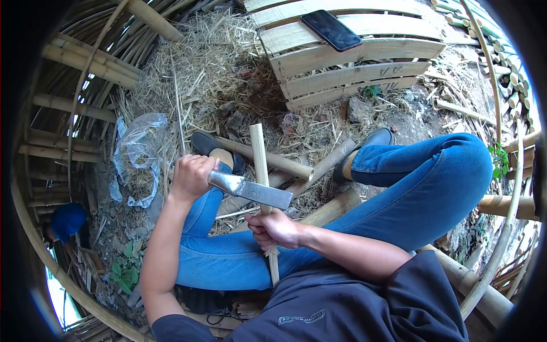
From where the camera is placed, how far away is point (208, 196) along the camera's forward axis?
1.627 ft

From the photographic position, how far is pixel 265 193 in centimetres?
30.4

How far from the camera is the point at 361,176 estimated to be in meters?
0.458

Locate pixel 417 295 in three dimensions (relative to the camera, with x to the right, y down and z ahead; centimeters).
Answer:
(17.8, 15.2, 12.8)

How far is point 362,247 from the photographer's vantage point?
27.2cm

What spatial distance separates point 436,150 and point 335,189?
1.314 ft

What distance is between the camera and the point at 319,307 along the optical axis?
21.6 cm

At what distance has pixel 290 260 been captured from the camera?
0.393 meters

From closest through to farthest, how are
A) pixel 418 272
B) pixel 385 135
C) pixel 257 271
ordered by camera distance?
pixel 418 272, pixel 257 271, pixel 385 135

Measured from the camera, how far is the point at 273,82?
2.186 feet

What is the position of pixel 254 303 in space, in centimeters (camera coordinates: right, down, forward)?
(-8.8, 46.8, 52.0)

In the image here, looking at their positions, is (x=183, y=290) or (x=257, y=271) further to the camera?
(x=183, y=290)

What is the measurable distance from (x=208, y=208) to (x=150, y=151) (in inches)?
21.51

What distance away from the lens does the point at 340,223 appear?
1.319 feet

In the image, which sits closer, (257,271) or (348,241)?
(348,241)

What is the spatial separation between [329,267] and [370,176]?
0.258m

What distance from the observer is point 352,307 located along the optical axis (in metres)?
0.173

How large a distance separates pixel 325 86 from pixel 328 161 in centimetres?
25.5

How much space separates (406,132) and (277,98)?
1.845ft

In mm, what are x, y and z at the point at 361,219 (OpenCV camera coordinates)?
(182, 94, 346)

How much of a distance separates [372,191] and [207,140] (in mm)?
667

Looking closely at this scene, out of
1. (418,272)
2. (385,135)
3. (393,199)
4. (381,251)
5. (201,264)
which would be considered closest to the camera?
(418,272)

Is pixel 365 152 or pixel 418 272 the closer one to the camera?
pixel 418 272
